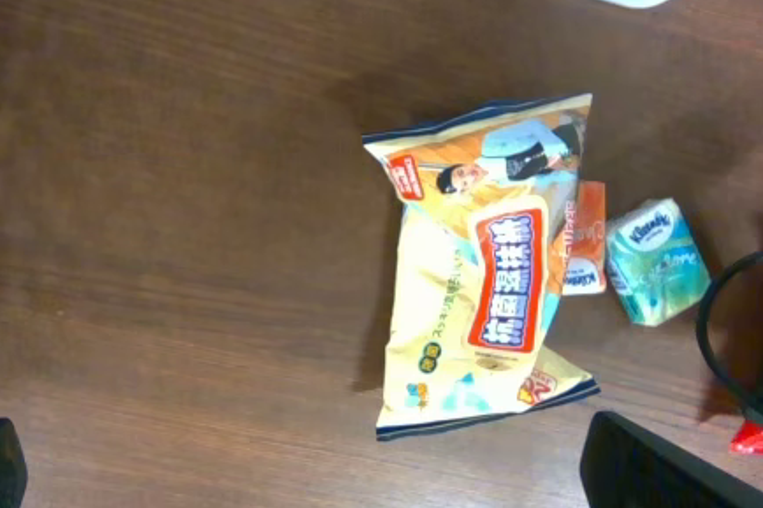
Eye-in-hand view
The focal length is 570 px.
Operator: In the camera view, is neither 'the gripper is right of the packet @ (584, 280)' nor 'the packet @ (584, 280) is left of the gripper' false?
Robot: no
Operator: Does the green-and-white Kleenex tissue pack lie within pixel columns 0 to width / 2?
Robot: no
